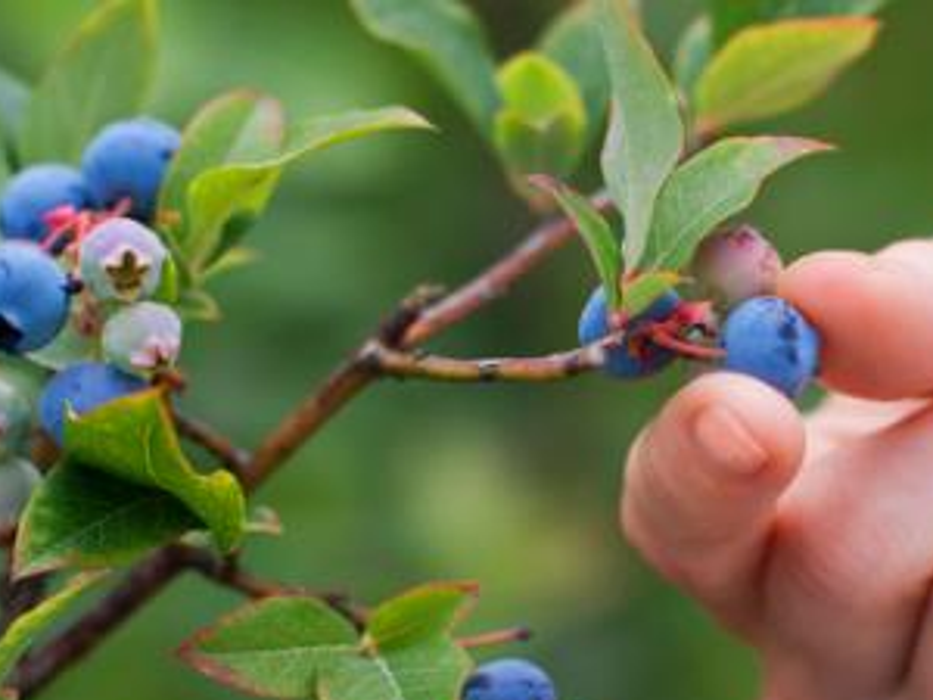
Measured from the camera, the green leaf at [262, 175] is 0.402 m away.
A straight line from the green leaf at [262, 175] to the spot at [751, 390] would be 0.066 m long.
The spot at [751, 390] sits 0.420 m from the camera.
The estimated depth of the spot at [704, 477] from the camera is 0.435 m.
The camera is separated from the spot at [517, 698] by 0.427 m.
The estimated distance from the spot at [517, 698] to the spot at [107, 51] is 0.101 m.
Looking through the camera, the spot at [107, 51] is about 0.438 m away.
